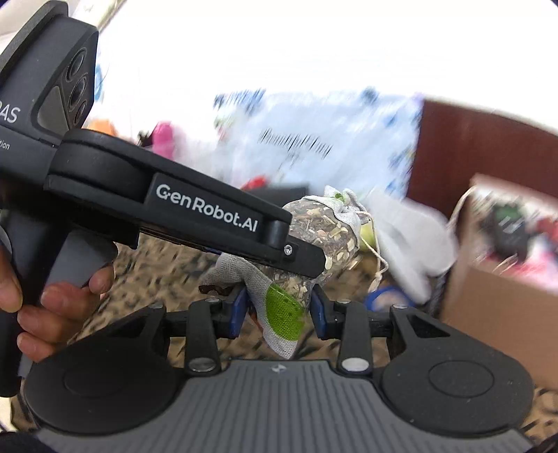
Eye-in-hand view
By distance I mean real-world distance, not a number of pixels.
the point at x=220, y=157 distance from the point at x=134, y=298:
43.9 cm.
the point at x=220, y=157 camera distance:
62.3 cm.
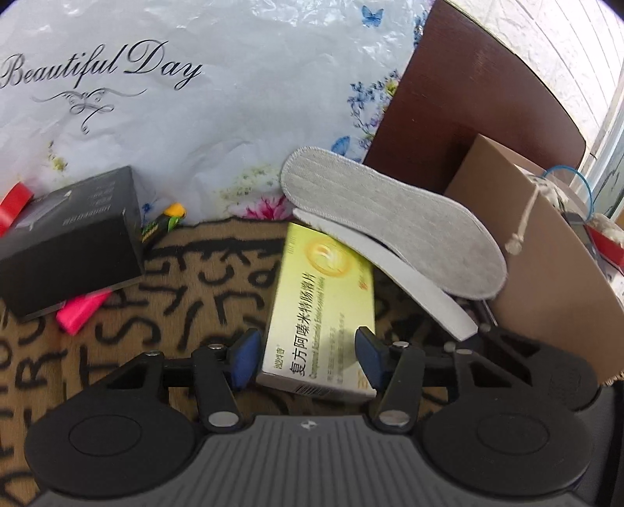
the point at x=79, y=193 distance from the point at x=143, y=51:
10.4 cm.
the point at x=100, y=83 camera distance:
13.1 cm.
